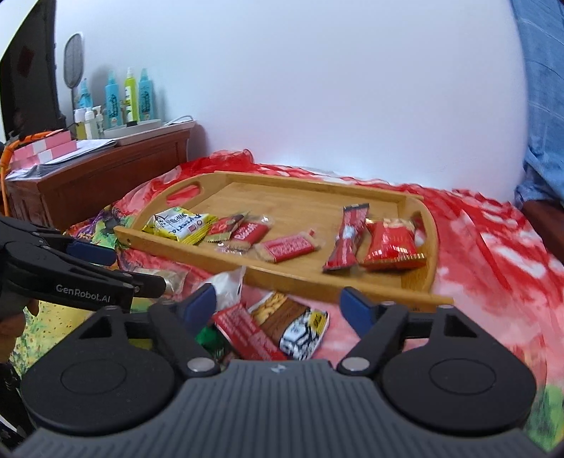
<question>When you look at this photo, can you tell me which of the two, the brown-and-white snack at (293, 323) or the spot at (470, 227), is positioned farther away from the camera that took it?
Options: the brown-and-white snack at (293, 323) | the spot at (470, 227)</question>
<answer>the spot at (470, 227)</answer>
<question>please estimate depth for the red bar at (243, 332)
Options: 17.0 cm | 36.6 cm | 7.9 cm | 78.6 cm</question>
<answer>17.0 cm</answer>
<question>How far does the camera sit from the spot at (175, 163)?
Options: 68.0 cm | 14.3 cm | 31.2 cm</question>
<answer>68.0 cm</answer>
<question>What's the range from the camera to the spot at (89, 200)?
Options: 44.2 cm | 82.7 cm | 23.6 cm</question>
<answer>44.2 cm</answer>
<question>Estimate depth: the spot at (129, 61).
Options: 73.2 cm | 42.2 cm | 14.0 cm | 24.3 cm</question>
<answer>73.2 cm</answer>
